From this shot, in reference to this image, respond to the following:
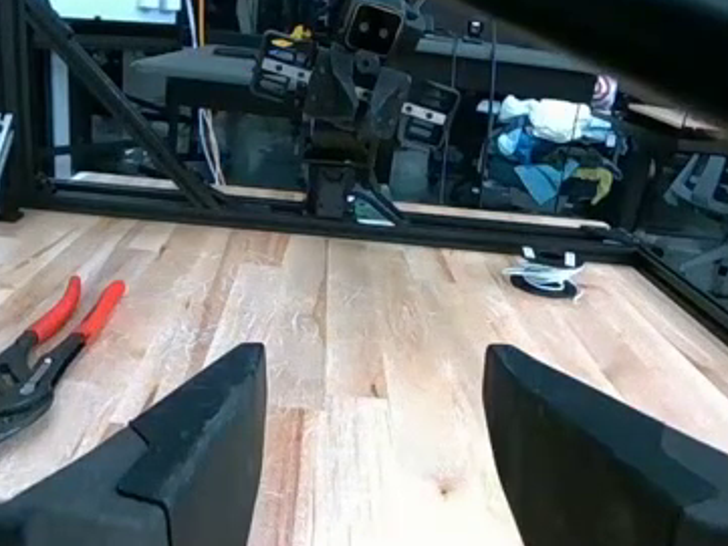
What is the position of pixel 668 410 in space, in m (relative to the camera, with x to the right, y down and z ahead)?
(0.220, 0.099, 0.490)

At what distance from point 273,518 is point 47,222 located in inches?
20.05

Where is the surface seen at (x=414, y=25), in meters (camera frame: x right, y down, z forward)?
(0.044, -0.221, 0.577)

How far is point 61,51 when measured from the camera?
0.67 meters

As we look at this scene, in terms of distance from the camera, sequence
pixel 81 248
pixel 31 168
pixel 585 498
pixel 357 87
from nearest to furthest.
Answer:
pixel 585 498 → pixel 357 87 → pixel 81 248 → pixel 31 168

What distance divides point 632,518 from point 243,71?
1064 mm

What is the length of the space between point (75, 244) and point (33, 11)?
0.835 feet

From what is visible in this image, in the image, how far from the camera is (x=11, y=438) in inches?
14.11

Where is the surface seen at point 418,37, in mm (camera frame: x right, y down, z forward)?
(49, -215, 592)

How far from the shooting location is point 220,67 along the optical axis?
1.07m

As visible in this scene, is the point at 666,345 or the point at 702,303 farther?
the point at 702,303

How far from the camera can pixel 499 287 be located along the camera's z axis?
0.68m

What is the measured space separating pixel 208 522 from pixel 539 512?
0.04 meters

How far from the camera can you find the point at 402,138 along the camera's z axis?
0.61m

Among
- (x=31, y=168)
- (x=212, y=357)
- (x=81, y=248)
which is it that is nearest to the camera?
(x=212, y=357)

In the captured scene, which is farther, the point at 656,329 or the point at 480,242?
the point at 480,242

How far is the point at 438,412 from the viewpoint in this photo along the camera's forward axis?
447 mm

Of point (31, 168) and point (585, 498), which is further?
point (31, 168)

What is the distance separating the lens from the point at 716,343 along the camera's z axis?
610 mm

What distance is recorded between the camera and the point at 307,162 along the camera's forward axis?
74.5 cm

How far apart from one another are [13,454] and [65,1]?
113.83 inches

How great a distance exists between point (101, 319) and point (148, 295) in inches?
2.81

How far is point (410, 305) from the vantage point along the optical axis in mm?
608
